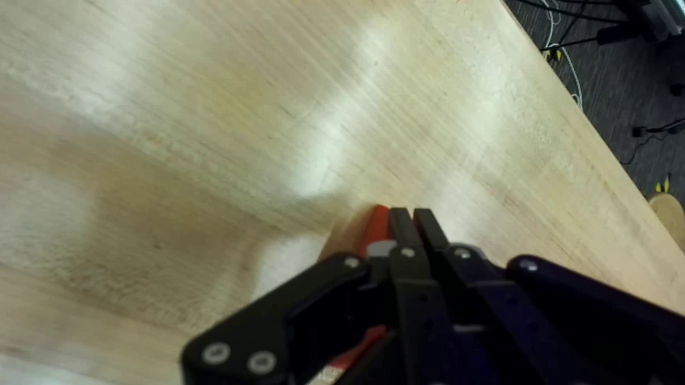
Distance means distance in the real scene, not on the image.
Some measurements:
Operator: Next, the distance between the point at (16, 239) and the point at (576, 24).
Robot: 244 cm
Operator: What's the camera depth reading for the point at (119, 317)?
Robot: 15 cm
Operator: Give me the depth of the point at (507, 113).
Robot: 25 cm
